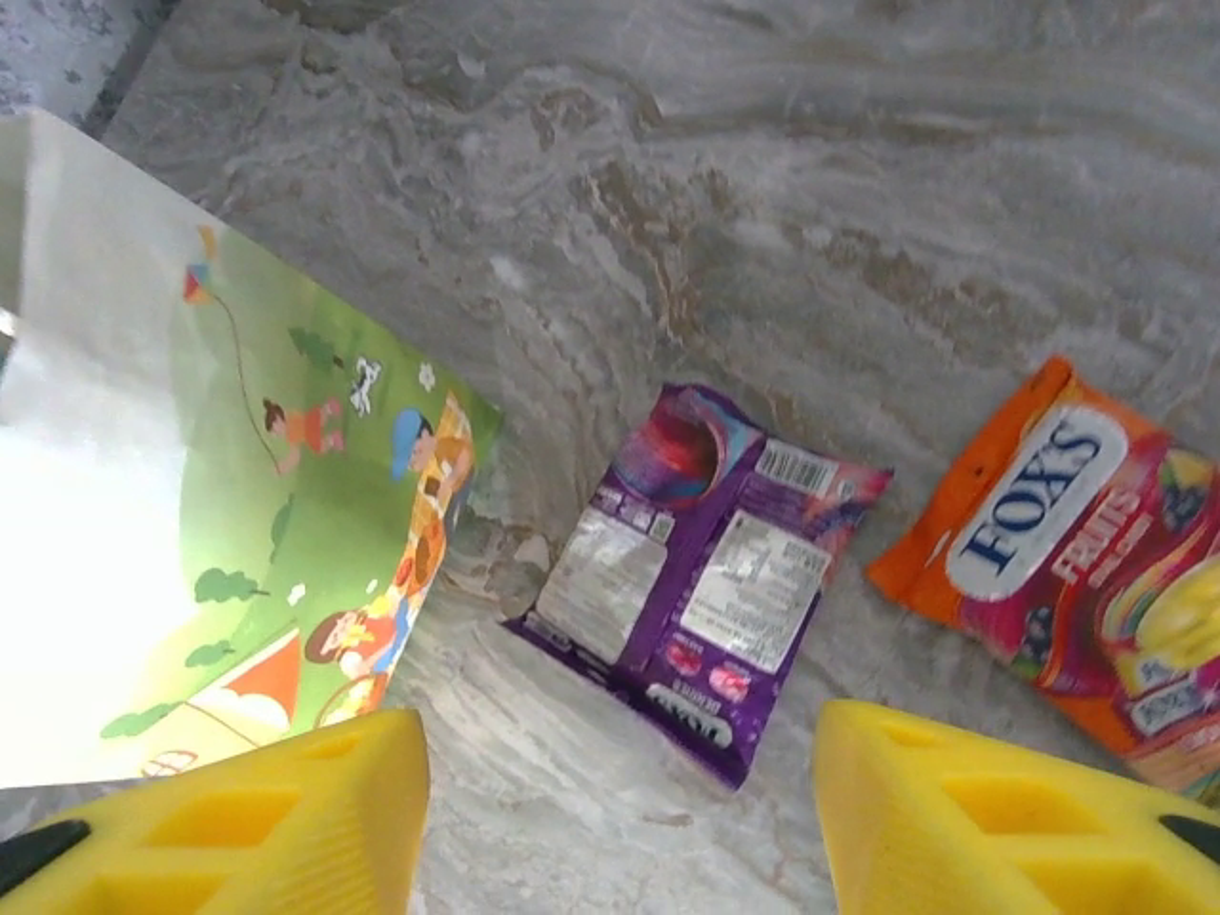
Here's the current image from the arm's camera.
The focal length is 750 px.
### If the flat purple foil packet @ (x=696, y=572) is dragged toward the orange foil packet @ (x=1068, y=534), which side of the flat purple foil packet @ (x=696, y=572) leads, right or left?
Right

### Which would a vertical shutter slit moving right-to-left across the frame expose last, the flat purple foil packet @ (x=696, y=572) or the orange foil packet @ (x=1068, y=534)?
The flat purple foil packet

